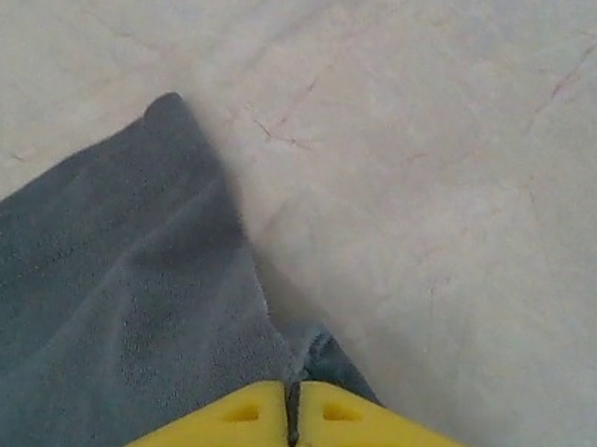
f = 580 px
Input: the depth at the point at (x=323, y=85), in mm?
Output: 176
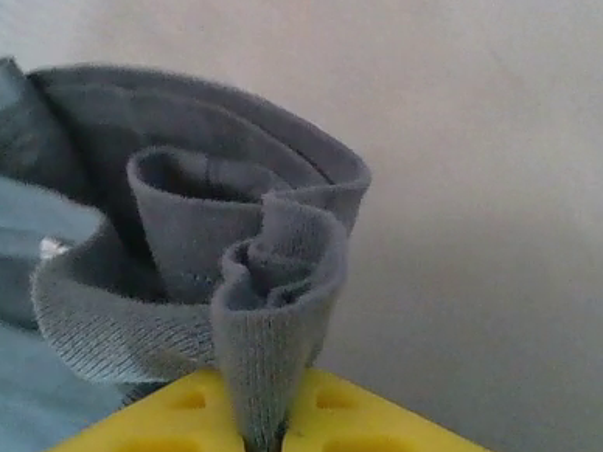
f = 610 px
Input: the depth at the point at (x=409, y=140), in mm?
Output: 307
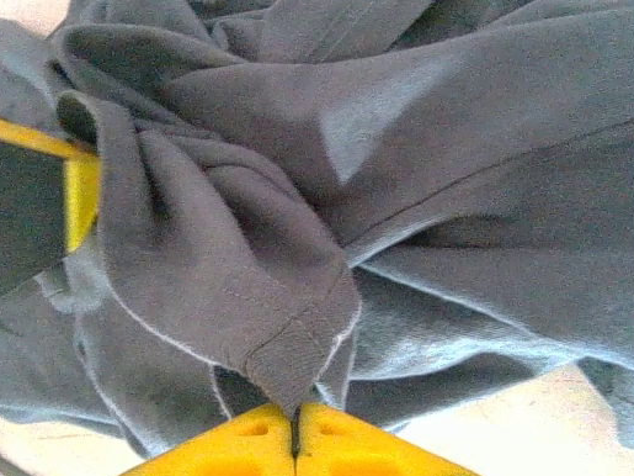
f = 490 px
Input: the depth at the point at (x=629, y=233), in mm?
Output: 135
